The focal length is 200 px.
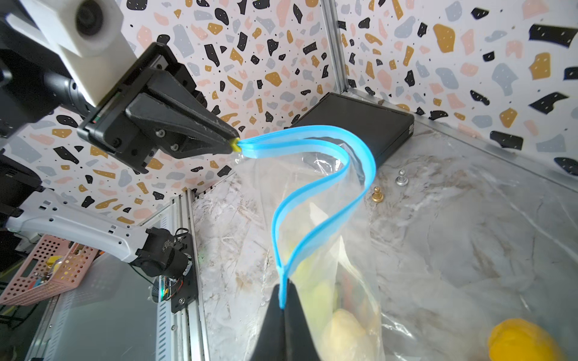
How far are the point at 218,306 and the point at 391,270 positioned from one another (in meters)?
0.38

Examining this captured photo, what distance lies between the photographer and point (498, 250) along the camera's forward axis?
0.33 m

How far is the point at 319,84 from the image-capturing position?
0.79 metres

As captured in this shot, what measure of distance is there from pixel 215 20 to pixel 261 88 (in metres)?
0.22

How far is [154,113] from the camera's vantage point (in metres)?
0.15

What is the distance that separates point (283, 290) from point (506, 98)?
1.848 feet

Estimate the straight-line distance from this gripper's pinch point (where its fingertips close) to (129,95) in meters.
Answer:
0.17

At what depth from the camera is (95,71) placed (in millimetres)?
138

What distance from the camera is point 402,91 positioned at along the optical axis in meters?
0.60

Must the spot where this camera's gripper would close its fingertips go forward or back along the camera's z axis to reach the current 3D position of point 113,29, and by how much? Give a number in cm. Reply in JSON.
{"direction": "forward", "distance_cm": 2.6}

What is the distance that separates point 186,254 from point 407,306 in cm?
53.2

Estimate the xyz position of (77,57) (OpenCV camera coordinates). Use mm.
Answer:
(-129, -70, 125)

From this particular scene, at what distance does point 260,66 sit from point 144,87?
1.942 ft

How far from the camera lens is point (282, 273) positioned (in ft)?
0.32

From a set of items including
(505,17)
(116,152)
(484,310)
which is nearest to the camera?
(116,152)

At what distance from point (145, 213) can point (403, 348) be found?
859 millimetres

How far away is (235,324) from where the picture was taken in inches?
16.62

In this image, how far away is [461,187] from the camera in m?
0.41

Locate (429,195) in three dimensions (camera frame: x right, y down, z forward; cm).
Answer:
(30.5, 3.2, 42.7)

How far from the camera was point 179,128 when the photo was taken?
153mm

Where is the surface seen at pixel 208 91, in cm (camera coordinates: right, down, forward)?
(-24.6, -26.4, 65.2)

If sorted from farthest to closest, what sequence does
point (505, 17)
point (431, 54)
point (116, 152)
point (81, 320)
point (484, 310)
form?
point (81, 320) → point (431, 54) → point (505, 17) → point (484, 310) → point (116, 152)

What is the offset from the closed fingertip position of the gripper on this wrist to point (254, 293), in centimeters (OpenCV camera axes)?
(-6.7, 18.4, 34.9)

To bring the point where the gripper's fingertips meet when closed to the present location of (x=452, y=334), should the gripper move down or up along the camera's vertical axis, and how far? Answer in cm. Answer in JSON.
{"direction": "down", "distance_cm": 16.2}

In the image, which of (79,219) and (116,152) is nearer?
(116,152)

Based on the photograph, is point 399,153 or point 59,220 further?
point 399,153
